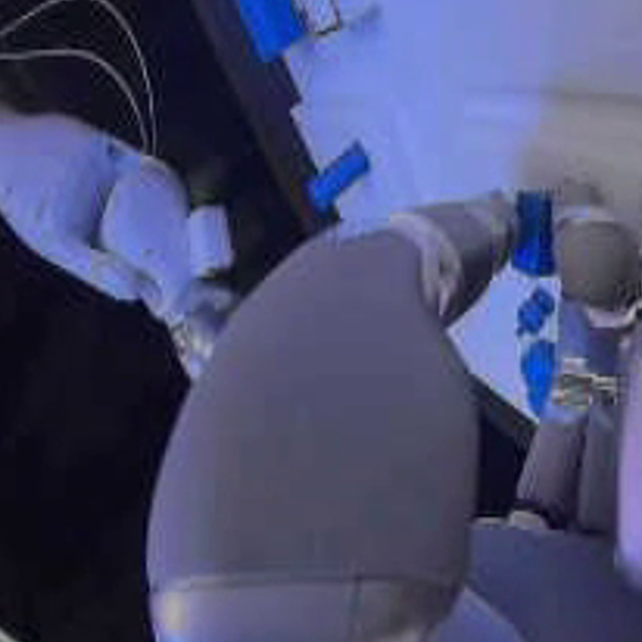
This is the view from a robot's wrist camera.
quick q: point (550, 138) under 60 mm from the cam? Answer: no
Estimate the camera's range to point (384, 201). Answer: 267 mm
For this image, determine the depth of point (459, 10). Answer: 117 mm
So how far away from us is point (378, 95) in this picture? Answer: 210 mm
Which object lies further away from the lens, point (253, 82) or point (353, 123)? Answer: point (253, 82)
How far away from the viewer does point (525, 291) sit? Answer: 189 mm
